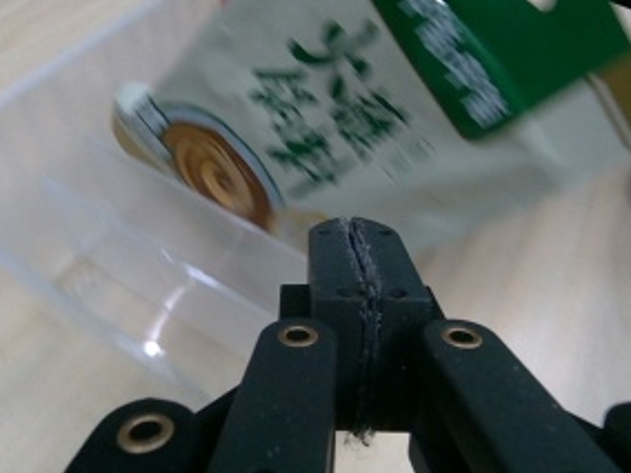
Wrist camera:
Q: Find the depth of the green header at (x=472, y=54).
A: Roughly 13.4 centimetres from the viewpoint.
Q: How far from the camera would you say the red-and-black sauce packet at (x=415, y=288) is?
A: I don't see a red-and-black sauce packet.
Q: Camera distance of the spot at (x=374, y=18)?
A: Roughly 13.8 centimetres.
